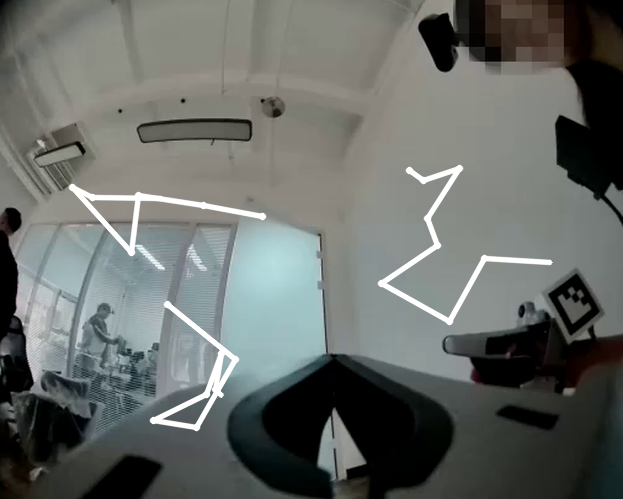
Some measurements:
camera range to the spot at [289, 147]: 2.6 m
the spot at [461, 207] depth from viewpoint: 0.7 m
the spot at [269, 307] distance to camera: 1.3 m
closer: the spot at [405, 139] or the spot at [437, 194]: the spot at [437, 194]
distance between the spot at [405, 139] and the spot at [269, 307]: 1.6 m
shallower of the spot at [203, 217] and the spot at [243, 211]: the spot at [243, 211]
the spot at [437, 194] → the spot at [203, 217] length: 2.1 m
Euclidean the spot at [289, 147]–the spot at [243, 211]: 1.7 m
